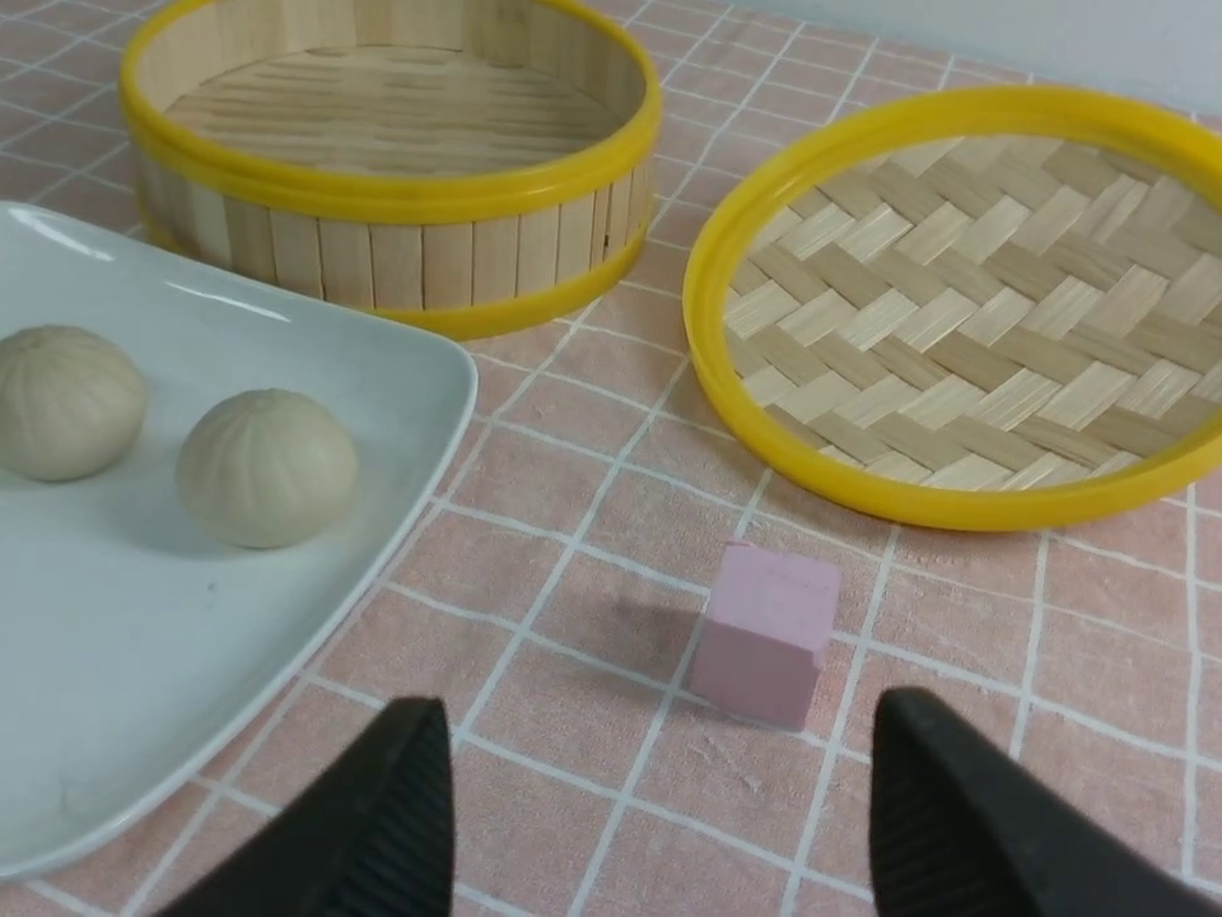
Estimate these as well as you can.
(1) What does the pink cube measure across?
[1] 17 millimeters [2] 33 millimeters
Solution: 2
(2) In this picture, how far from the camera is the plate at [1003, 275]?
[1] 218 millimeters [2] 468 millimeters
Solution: 2
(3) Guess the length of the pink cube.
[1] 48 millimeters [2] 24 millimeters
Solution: 1
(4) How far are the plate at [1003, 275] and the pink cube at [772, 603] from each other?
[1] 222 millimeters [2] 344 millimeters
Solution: 1
